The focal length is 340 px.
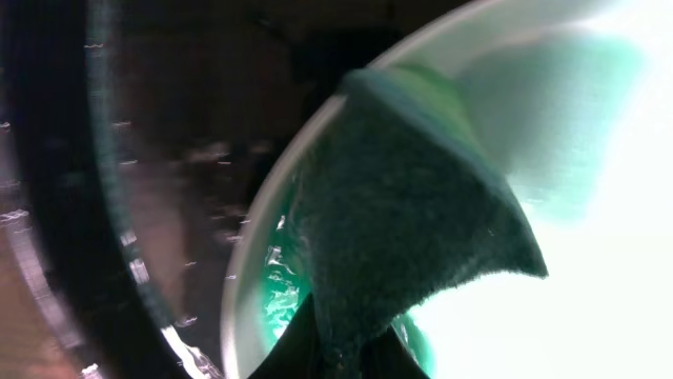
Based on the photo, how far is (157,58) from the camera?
0.292ft

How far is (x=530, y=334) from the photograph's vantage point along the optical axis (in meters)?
0.112

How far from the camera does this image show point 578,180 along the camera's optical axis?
9.5cm

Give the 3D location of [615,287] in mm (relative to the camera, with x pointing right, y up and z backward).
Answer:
(86, -30, -105)

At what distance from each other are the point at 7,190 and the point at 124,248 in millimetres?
38

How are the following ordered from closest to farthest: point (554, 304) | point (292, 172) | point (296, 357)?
point (296, 357), point (292, 172), point (554, 304)

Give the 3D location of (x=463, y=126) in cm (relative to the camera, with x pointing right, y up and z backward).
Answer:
(3.2, 1.6, -8.7)

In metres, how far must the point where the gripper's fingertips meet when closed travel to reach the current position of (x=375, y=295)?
0.029

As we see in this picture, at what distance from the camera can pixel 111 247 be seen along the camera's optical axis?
0.107 meters

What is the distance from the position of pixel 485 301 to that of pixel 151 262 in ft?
0.355

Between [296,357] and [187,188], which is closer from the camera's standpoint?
[296,357]

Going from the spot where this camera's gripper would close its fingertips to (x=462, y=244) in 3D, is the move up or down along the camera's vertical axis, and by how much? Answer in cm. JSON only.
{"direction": "up", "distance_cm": 2.2}

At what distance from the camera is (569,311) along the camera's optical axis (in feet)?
0.356

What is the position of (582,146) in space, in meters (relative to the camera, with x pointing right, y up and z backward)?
(0.066, 0.012, -0.092)

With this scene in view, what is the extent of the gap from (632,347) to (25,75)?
198 millimetres

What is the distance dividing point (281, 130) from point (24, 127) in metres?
0.072

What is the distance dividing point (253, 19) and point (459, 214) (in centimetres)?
6.9

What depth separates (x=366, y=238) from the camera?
0.072 m

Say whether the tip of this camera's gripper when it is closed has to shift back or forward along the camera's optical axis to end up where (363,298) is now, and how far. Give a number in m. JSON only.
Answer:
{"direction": "back", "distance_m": 0.025}

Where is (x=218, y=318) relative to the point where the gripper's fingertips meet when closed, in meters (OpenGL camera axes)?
(-0.040, -0.009, -0.019)

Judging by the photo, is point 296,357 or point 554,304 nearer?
point 296,357

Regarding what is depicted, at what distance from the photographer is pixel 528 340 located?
0.112m

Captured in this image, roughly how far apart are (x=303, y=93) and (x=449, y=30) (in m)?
0.039

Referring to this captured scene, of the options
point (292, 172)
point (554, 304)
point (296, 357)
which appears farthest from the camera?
point (554, 304)

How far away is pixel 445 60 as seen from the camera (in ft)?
0.275

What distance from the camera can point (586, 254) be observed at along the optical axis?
103mm
